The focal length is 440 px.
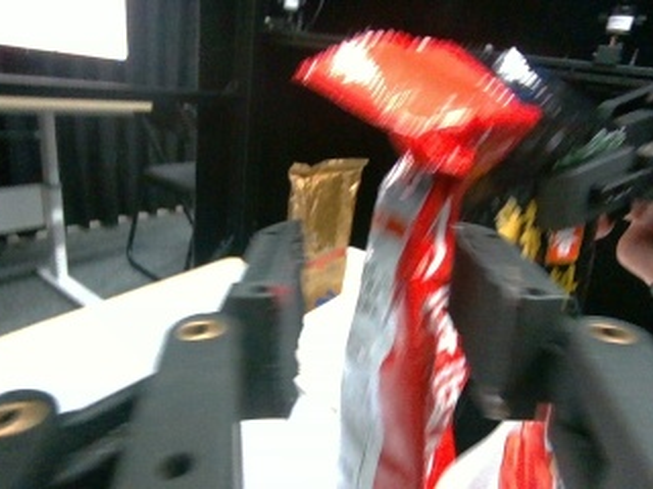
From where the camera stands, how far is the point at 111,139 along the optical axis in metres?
2.146

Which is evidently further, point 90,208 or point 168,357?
point 90,208

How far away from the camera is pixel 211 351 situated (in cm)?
6.6

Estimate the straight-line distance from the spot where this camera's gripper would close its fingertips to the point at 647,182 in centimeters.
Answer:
12.4

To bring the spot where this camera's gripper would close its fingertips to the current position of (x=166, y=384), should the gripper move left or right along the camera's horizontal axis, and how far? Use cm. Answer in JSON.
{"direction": "left", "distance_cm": 3.4}

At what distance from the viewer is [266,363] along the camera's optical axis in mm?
79

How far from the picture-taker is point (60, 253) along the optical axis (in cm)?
166.5

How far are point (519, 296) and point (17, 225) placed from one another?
1870 mm

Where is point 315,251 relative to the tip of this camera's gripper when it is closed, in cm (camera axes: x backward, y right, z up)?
(-28.8, -2.2, 0.1)

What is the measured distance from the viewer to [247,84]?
139.1 centimetres

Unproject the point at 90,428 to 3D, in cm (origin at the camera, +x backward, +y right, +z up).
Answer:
(-6.1, -3.2, -2.5)

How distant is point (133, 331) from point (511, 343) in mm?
435

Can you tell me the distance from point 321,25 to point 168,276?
3.878ft

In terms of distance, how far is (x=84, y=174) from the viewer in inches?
82.88

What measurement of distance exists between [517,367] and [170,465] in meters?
0.058

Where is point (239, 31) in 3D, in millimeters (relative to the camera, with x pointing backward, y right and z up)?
(-1372, -268, 658)

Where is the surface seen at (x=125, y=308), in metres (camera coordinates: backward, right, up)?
(-0.481, -0.216, -0.069)

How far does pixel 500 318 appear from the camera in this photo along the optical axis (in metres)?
0.079

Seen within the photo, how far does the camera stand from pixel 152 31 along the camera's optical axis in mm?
2202

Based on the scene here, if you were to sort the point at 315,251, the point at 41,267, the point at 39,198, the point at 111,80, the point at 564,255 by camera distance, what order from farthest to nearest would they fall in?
the point at 111,80
the point at 41,267
the point at 39,198
the point at 315,251
the point at 564,255

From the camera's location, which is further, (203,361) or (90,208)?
(90,208)

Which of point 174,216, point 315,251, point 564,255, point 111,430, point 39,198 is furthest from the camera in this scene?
point 174,216

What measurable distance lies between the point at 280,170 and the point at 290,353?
145.7 cm

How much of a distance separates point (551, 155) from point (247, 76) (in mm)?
1365

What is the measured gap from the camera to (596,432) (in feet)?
0.187

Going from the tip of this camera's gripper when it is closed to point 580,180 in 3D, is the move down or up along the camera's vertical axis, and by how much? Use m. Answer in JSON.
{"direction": "up", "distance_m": 0.031}

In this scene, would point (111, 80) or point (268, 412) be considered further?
point (111, 80)
